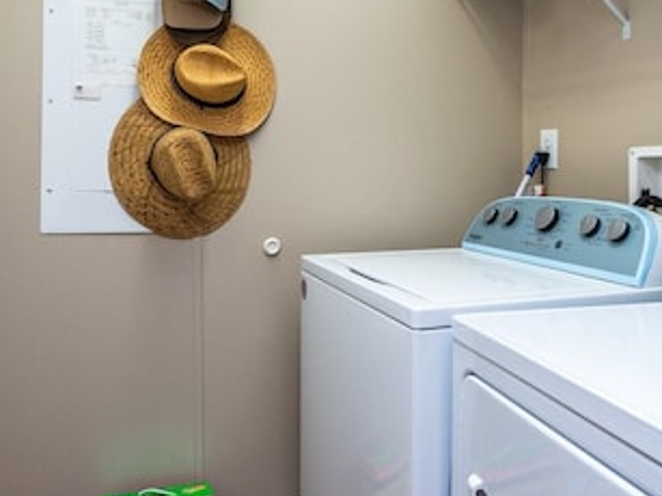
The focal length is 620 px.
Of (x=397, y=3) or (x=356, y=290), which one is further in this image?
(x=397, y=3)

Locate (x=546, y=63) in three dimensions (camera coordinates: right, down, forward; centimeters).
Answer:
(68, -59, 191)

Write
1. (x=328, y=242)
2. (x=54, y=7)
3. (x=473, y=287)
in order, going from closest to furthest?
(x=473, y=287), (x=54, y=7), (x=328, y=242)

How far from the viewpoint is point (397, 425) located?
3.77ft

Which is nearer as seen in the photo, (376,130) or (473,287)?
(473,287)

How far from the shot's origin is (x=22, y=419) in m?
1.75

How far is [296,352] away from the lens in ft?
6.34

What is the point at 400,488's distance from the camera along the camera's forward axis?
1155 millimetres

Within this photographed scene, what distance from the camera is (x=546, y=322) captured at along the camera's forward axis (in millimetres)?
983

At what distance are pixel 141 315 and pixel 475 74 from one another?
1285 mm

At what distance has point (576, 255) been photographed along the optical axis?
1378 mm

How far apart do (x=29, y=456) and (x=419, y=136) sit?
4.78 feet

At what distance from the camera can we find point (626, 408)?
657 mm

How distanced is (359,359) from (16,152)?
1081 mm

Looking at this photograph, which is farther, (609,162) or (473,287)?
(609,162)

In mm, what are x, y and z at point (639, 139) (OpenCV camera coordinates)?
(785, -285, 1562)

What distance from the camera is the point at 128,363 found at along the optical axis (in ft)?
5.91

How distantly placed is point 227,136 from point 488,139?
0.86 meters

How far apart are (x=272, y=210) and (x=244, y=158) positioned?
0.18m

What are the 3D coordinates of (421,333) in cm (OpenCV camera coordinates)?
(15, 14, 106)

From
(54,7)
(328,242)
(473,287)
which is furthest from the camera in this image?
(328,242)

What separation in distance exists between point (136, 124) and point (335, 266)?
0.69 metres

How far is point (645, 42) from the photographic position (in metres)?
1.52
